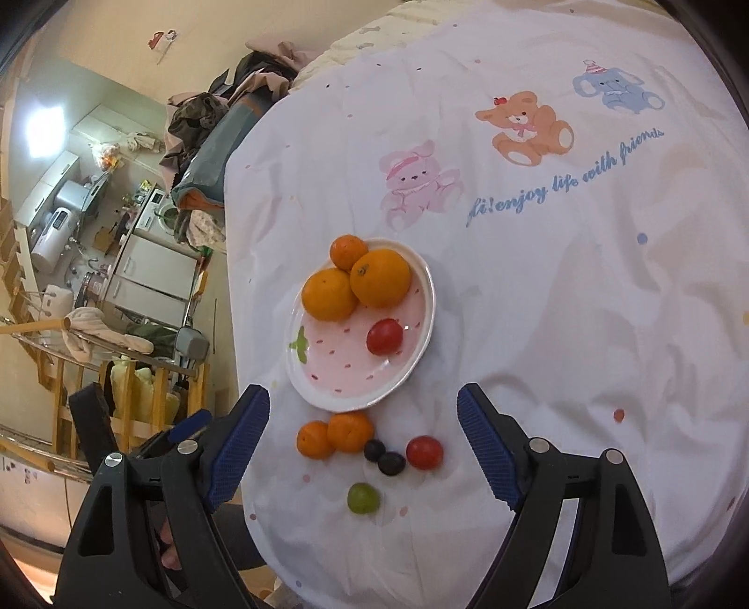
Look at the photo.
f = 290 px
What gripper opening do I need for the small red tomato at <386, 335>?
About 3.9 cm

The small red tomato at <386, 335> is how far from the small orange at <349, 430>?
About 9.7 cm

